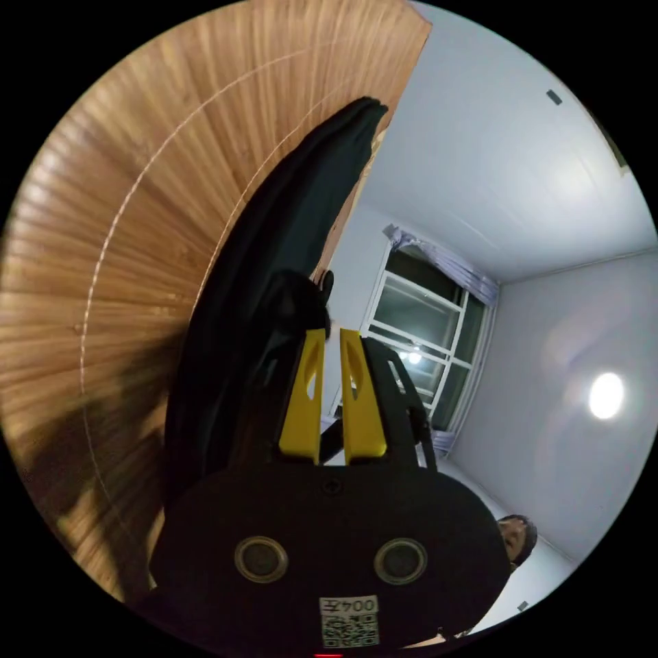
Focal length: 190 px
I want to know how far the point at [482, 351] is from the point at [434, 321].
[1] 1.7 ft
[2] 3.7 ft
2
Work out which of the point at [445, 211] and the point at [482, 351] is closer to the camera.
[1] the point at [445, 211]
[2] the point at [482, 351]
1
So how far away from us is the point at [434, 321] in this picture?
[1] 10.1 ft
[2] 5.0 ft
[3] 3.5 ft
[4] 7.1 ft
1
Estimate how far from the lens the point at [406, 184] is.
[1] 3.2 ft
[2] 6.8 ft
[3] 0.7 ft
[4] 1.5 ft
2
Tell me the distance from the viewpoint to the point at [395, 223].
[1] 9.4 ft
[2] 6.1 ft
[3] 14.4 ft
1
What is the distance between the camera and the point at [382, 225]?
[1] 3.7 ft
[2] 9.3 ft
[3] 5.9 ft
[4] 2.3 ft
2
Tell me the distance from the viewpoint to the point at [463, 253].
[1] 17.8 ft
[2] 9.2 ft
2
